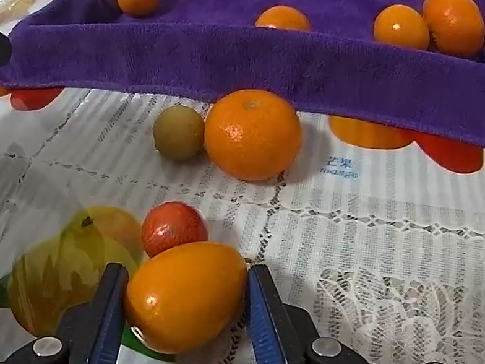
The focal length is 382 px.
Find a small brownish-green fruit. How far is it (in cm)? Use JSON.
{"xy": [178, 131], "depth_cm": 16.1}
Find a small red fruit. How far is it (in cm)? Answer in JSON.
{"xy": [174, 227], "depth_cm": 13.0}
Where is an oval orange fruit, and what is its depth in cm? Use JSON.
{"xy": [186, 305], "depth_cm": 10.1}
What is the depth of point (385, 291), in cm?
11.7
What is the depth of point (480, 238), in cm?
11.9
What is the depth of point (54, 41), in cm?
21.7
